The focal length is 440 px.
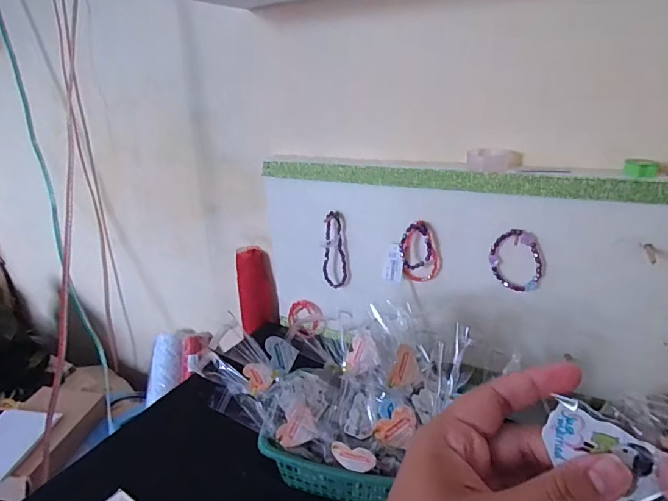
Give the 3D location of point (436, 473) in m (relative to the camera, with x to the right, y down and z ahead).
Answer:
(0.048, 0.104, 0.204)

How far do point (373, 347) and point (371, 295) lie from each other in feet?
0.60

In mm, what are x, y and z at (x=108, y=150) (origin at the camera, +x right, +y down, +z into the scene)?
(-488, -217, 947)

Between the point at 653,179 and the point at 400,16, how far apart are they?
572 millimetres

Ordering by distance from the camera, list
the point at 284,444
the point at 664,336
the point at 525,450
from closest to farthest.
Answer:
1. the point at 525,450
2. the point at 284,444
3. the point at 664,336

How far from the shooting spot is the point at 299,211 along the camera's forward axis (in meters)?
0.71

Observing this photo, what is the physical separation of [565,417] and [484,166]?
0.40 metres

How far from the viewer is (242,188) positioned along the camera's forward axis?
81.0 centimetres

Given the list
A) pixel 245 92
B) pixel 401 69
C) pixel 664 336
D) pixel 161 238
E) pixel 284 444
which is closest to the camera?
pixel 284 444

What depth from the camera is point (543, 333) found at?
0.59 metres

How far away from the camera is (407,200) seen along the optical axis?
615 millimetres

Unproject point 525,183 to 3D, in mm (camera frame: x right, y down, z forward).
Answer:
(230, -81, 526)

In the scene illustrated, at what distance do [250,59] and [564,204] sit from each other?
556 millimetres

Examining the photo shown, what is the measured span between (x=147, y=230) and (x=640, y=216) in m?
0.91

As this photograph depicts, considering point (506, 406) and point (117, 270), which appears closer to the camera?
point (506, 406)

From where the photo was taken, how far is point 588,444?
196 mm

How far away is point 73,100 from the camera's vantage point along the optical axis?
913mm

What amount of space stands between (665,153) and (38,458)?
1.08m

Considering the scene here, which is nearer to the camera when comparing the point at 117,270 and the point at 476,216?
the point at 476,216

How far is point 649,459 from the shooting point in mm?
187

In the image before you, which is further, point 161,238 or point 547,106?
point 161,238

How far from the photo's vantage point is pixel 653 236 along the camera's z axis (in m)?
0.48

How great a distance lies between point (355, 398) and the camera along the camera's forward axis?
1.548 feet
